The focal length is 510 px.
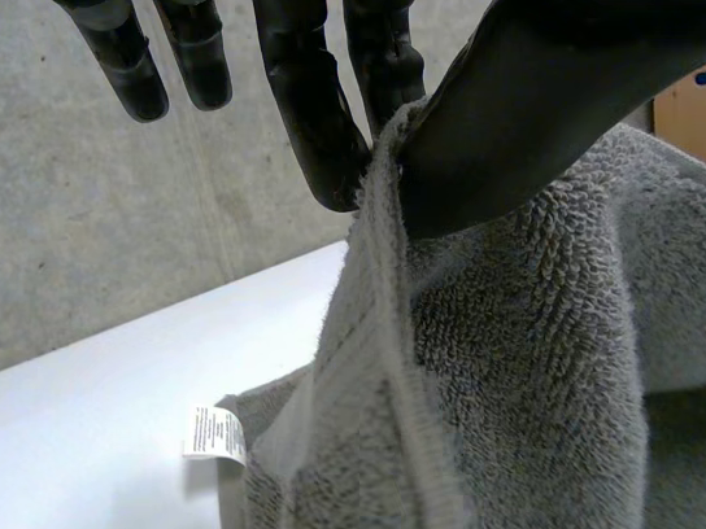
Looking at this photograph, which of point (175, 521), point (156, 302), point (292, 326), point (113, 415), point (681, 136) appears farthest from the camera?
point (681, 136)

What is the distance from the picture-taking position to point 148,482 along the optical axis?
13.90 inches

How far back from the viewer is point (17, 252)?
1.866 ft

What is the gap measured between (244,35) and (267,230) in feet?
0.881

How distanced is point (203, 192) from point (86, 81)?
0.186 meters

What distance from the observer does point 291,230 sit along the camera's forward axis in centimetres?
76.5

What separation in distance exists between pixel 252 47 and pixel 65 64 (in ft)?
0.765

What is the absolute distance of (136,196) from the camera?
633 millimetres

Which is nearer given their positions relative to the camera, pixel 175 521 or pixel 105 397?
pixel 175 521

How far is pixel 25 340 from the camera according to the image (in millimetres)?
587

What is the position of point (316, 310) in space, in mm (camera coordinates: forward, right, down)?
(582, -42, 52)

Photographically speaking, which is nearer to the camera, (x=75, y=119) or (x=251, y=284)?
(x=75, y=119)

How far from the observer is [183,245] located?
67.6 cm

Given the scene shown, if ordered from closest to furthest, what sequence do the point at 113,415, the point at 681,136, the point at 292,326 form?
the point at 113,415, the point at 292,326, the point at 681,136

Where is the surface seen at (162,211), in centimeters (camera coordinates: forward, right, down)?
(65.4, -24.3, -6.8)

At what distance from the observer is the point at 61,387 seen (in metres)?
0.510

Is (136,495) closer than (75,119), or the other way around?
(136,495)

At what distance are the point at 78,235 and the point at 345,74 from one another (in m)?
0.444

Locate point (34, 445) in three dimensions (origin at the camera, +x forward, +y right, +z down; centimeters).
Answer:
(41.8, -25.9, 14.7)

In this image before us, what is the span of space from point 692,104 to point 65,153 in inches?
56.34

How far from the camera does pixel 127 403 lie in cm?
45.9

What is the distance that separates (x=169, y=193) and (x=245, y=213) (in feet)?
0.356

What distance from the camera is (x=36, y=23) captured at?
0.546 meters
